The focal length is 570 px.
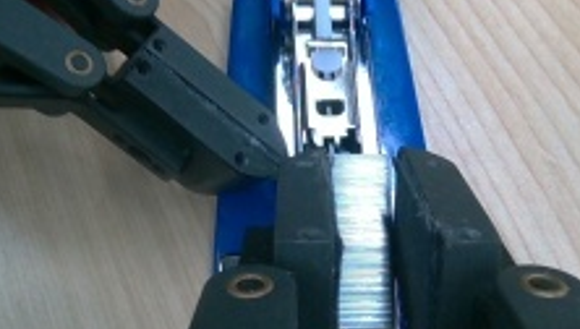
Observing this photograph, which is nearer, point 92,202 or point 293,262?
point 293,262

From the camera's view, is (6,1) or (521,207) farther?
(521,207)

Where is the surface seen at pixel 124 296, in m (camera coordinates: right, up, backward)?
(-0.042, -0.033, -0.145)

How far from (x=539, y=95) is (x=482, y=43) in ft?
0.077

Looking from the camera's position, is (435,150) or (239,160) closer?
(239,160)

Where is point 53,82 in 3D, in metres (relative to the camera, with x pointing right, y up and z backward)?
(-0.043, 0.015, -0.105)

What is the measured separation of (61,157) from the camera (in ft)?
0.520

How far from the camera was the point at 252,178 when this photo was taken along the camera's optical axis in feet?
0.403

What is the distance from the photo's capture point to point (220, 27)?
174 mm

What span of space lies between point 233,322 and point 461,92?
0.406ft

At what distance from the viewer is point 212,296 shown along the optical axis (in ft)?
0.221

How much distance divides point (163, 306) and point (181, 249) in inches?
0.59

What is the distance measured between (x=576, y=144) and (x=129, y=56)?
0.124 meters

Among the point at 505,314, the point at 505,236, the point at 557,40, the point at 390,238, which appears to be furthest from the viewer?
the point at 557,40

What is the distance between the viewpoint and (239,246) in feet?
0.416

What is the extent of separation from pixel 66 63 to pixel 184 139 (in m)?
0.026

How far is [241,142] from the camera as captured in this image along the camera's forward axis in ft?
0.394

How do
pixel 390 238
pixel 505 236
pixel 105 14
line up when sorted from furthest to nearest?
pixel 505 236 → pixel 105 14 → pixel 390 238

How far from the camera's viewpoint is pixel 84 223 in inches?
5.97

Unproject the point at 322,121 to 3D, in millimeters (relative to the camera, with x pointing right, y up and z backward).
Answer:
(7, 9, -126)

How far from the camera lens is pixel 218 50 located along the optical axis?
170 millimetres

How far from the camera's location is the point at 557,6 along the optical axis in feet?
0.581

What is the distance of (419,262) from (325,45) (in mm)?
71
